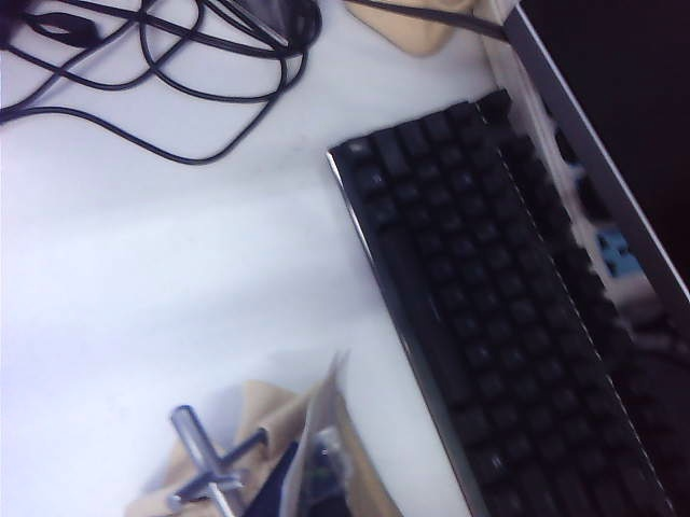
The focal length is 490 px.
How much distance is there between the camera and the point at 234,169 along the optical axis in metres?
0.34

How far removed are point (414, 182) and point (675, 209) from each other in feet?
0.51

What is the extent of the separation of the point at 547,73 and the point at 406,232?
12.3cm

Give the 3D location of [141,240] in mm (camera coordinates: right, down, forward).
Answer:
(-136, -11, 318)

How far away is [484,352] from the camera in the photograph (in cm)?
30.2

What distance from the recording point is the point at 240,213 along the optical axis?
33.4 centimetres

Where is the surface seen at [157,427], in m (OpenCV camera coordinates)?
(-0.115, 0.102, 0.295)

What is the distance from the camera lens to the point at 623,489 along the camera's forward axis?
0.950 feet

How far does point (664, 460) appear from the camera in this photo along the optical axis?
29.6cm

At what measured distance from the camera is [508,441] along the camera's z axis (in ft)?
0.95

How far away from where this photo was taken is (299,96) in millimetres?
364

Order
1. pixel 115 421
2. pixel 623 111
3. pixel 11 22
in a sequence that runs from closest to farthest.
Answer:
pixel 623 111 → pixel 115 421 → pixel 11 22

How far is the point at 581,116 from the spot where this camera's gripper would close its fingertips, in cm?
20.1

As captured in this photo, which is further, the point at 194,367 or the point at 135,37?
the point at 135,37

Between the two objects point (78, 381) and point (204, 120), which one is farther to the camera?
point (204, 120)

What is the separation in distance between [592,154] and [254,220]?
0.21m

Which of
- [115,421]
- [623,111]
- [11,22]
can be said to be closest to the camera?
[623,111]

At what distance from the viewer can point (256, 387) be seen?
300mm

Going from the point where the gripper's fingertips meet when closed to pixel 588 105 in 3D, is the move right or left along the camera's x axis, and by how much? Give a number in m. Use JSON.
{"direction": "right", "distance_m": 0.117}

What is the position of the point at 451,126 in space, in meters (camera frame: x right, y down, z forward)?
(0.069, -0.091, 0.341)

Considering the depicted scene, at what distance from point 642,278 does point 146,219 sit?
0.34m

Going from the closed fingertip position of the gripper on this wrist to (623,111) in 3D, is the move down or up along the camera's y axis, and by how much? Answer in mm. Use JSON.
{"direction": "up", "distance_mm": 99}

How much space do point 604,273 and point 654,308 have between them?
0.148 feet

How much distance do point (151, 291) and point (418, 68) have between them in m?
0.26

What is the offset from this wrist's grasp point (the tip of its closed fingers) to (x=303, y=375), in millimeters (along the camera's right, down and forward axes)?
(-22, 39, 221)

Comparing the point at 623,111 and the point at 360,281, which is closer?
the point at 623,111

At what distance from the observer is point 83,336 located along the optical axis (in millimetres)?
299
